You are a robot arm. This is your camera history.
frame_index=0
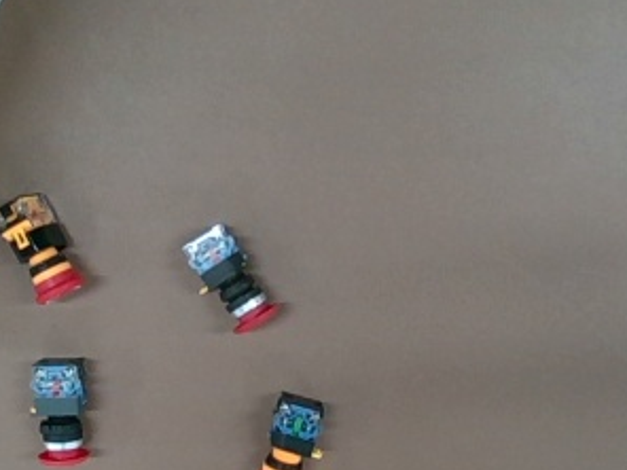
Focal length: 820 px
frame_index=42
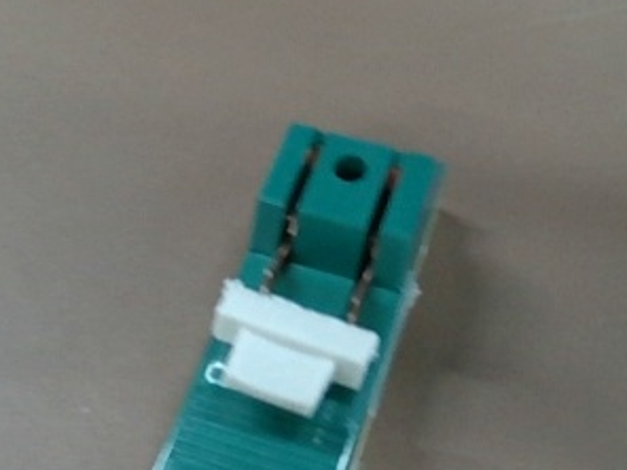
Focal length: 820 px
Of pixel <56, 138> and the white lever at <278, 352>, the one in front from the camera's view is the white lever at <278, 352>.
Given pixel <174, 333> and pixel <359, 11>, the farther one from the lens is pixel <359, 11>.
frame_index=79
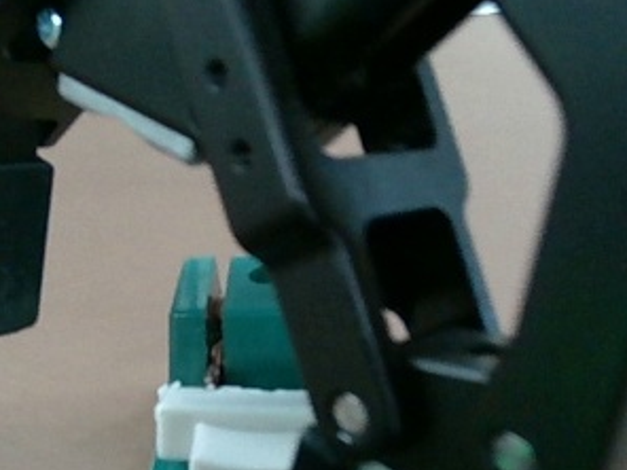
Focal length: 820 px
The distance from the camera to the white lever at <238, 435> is 13.4 cm.
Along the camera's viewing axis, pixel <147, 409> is 21.7 cm out.
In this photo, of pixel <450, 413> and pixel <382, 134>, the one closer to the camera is pixel <450, 413>.
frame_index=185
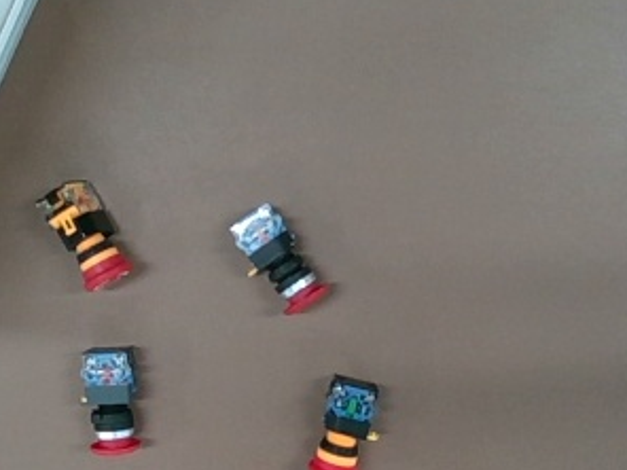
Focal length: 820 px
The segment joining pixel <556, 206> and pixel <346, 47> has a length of 19.1 cm.
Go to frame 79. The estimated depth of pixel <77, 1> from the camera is 11.6 cm.
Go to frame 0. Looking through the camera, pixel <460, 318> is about 63.1 cm away.
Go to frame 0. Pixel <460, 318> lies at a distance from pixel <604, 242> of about 12.2 cm.
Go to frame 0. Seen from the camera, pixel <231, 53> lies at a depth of 60.5 cm.
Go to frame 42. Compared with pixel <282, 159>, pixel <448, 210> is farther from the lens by 5.0 cm.
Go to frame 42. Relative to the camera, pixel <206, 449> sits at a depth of 18.8 cm.
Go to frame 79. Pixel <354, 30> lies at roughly 9.0 cm from the camera.
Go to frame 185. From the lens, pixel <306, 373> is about 61.8 cm away.
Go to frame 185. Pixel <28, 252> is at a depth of 60.9 cm.
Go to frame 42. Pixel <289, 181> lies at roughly 21.2 cm from the camera.
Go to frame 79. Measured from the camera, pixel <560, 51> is 7.6 cm away.
